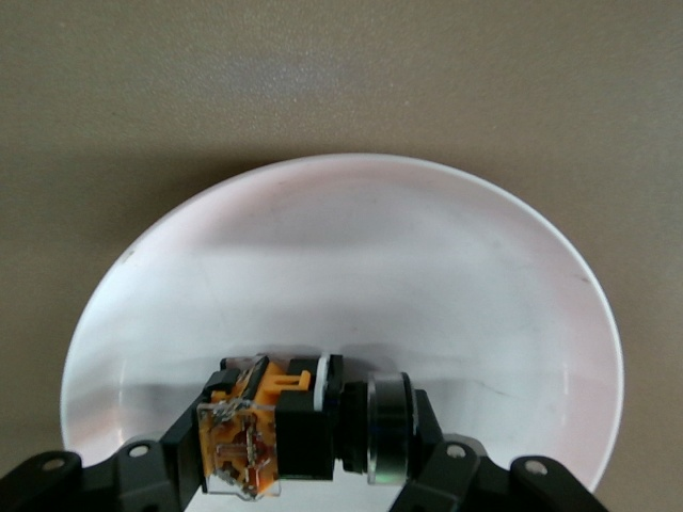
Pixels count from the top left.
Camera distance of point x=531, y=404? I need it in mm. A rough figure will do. 151 millimetres
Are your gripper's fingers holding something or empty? Holding something
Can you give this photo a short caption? A robot gripper grasps a small device with a clear and orange section over a white dish.
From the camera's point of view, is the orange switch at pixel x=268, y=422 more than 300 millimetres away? No
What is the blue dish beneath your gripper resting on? The dish is white rather than blue, and it rests on a plain brownish surface.
